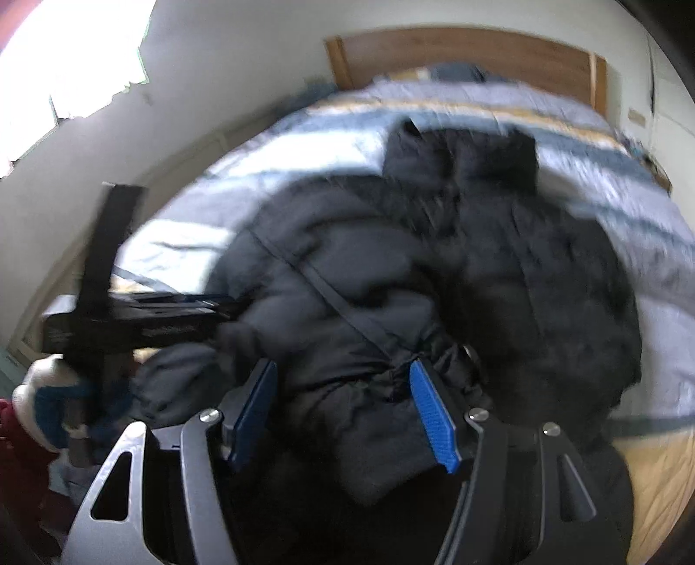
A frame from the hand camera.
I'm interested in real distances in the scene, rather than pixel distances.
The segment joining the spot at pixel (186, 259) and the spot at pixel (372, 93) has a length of 1.353 m.
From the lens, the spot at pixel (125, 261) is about 0.512 m away.
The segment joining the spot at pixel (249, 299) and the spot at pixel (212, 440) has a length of 0.145 m.
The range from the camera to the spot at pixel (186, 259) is 0.435 m.
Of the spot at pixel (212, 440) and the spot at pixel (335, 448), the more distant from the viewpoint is the spot at pixel (335, 448).
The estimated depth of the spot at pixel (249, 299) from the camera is 0.200 m.
